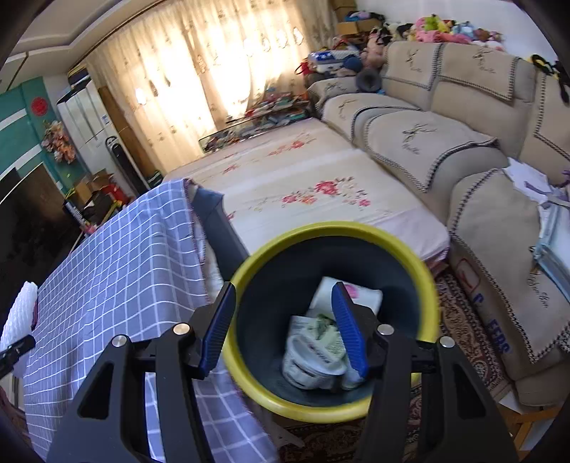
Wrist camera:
Q: The spot at (356, 232) is how far from the camera in millimeters? Tell me briefly.
A: Estimated at 264 millimeters.
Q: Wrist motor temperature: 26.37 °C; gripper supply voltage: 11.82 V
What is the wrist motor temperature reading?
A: 26.37 °C
Q: Tell me how far into the scene the spot at (219, 330) sits, measured from the camera. (Unit: millimeters) Tell me briefly.
A: The camera is 85 millimeters from the spot at (219, 330).
Q: At what distance from the camera does the spot at (252, 290) appear in millimeters? Tell me briefly.
A: I'd estimate 273 millimeters.
Q: Can you tell how far the spot at (184, 264) is from the camera in millimeters? Tell me briefly.
A: It's 297 millimeters away.
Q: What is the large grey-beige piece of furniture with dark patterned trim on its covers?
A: A sofa
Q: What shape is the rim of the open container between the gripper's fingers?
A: The rim is round.
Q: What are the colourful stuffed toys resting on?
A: The stuffed toys are on top of the sofa's back, near the wall.
